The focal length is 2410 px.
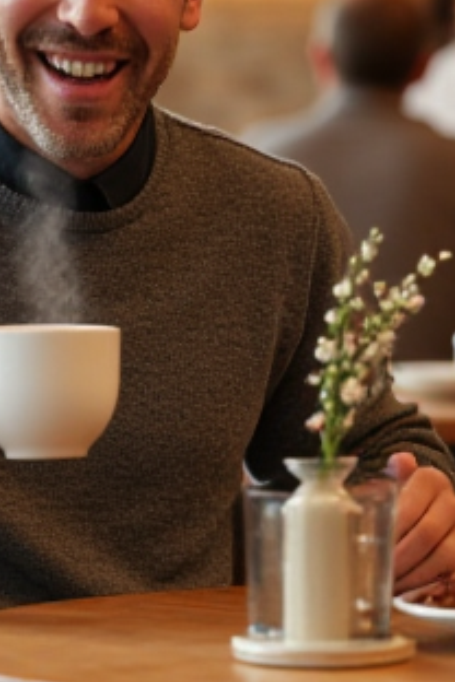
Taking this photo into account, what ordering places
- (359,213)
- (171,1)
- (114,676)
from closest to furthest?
(114,676)
(171,1)
(359,213)

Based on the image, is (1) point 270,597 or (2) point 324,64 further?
(2) point 324,64

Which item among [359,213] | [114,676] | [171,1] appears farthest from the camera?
[359,213]

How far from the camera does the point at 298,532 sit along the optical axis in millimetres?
1455

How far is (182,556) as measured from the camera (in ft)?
6.16

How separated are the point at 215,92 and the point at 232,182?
16.3 feet

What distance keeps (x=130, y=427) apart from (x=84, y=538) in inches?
3.6

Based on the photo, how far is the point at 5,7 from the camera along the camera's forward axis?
1821mm

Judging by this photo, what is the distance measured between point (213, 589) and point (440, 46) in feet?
15.6

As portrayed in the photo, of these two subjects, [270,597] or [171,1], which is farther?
[171,1]

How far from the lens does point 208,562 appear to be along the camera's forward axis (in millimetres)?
1922

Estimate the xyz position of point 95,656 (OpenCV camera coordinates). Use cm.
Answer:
(-8, 19, 146)

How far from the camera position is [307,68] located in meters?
6.88

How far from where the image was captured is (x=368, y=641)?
4.80 feet

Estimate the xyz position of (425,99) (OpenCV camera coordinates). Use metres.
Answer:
(0.54, -0.66, 6.56)

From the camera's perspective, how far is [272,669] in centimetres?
143

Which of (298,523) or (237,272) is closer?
(298,523)

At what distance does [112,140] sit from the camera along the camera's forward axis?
184cm

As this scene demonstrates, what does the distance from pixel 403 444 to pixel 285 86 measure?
5004 mm

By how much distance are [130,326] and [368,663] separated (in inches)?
19.0

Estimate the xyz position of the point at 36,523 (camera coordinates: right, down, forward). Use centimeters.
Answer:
(-14, 14, 179)

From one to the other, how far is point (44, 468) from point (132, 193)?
0.82 feet

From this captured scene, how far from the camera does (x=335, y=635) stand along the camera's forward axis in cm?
146
